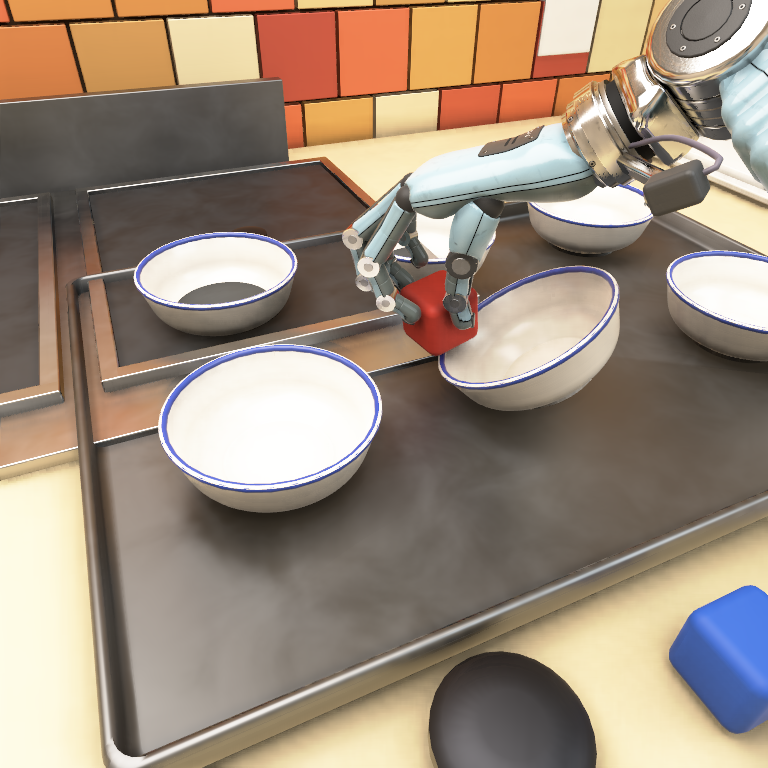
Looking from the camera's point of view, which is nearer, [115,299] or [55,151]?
[115,299]

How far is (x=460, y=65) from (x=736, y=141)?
0.91 metres

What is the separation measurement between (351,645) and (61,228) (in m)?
0.65

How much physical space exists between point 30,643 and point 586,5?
50.24 inches

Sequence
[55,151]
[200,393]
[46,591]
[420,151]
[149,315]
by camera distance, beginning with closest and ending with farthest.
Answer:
[46,591] < [200,393] < [149,315] < [55,151] < [420,151]

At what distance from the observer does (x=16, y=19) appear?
804 millimetres

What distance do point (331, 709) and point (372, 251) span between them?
0.976ft

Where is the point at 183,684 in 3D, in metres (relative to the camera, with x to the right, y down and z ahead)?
(-0.107, 0.160, 0.324)

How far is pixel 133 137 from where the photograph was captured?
84.6 centimetres

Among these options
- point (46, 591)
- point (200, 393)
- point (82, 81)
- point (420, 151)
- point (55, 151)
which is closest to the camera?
point (46, 591)

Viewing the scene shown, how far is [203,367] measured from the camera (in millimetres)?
451

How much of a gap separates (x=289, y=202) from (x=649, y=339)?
0.48 meters

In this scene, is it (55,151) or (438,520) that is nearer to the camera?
(438,520)

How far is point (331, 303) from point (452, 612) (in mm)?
343

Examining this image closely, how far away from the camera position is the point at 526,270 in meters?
0.69

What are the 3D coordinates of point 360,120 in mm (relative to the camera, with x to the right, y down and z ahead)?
(-41, -463, 1071)

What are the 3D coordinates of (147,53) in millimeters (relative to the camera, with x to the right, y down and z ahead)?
(-343, -479, 885)

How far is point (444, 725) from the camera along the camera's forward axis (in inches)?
11.46

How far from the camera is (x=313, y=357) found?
474mm

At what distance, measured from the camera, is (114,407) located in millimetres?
490

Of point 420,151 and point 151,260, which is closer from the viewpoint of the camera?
point 151,260

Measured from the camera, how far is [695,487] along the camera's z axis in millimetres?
439

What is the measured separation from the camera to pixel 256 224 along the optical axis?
2.478ft
